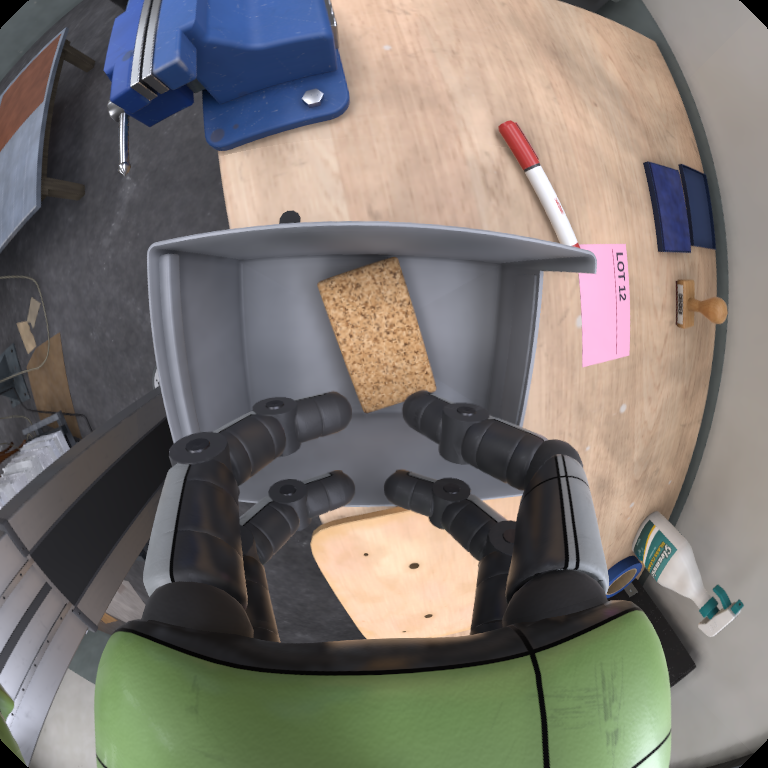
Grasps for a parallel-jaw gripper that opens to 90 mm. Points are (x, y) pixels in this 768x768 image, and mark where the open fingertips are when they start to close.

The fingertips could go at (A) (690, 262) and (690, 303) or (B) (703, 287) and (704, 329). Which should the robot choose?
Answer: B

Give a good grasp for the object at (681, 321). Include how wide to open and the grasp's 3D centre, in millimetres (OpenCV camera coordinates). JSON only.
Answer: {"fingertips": [[704, 327], [707, 289]], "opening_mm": 47, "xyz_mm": [382, -90, 225]}

